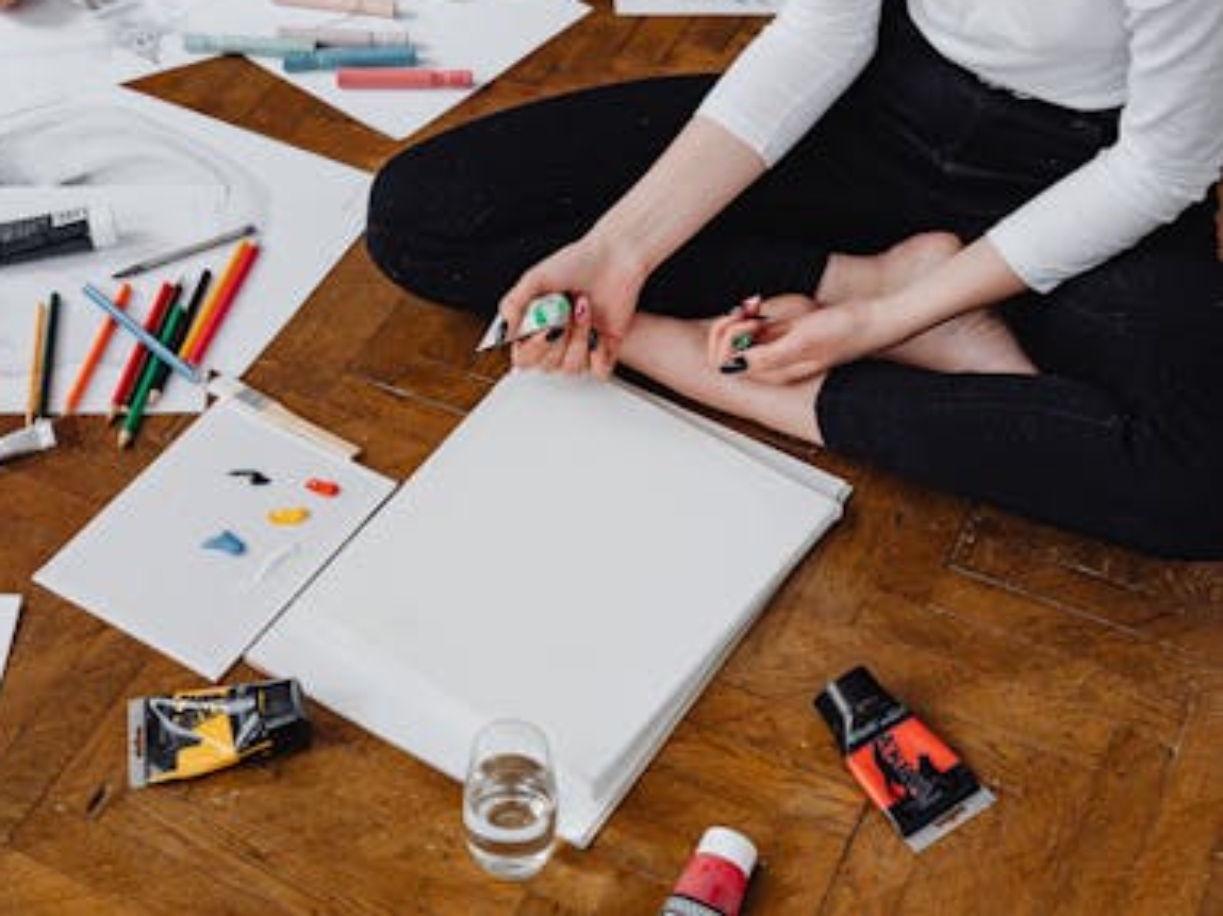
- gripper opening for the red paint tube near (902, 761): 0.05 m
